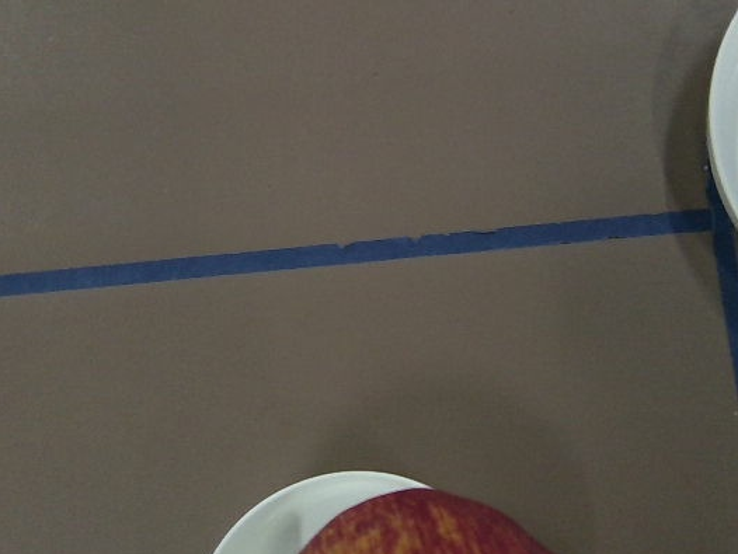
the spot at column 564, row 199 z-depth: 29 cm
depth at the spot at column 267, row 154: 29 cm
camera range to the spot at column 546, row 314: 28 cm
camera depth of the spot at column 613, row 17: 29 cm
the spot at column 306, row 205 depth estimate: 29 cm
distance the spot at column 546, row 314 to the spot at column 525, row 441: 5 cm
